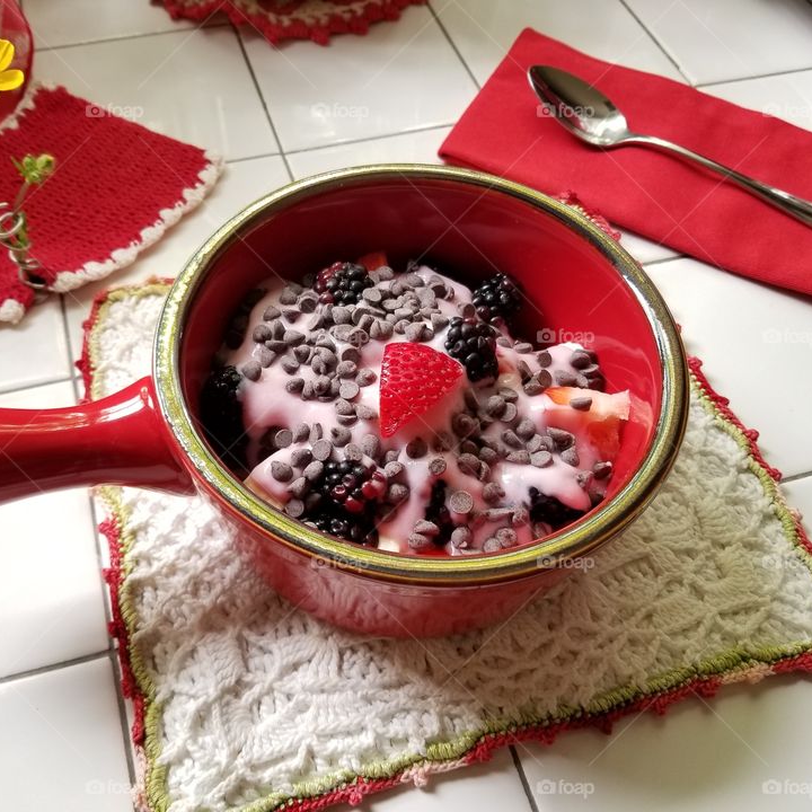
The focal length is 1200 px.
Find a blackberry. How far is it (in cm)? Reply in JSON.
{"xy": [223, 415], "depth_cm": 31.7}
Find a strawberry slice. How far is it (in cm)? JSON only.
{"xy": [413, 384], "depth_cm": 30.5}
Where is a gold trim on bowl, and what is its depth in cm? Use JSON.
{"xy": [393, 561], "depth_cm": 26.8}
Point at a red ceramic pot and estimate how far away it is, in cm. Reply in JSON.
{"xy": [194, 328], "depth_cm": 31.4}
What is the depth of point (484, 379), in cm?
31.9
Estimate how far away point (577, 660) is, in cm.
33.1
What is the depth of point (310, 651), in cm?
33.3
